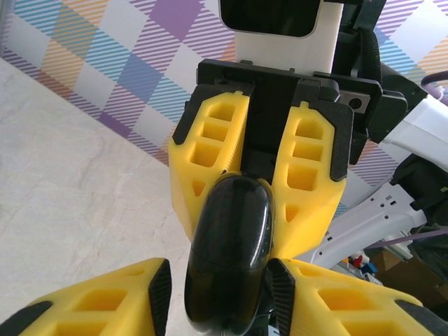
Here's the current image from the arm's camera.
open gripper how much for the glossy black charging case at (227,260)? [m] Approximately 0.023 m
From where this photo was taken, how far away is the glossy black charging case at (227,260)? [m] Approximately 0.078 m
